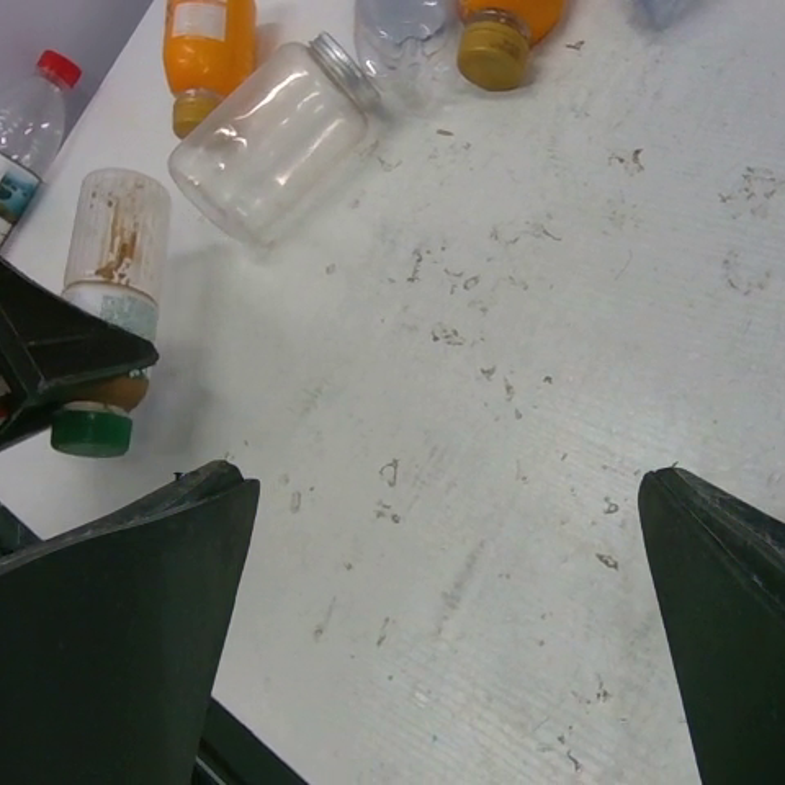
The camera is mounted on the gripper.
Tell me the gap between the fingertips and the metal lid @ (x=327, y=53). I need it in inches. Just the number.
14.0
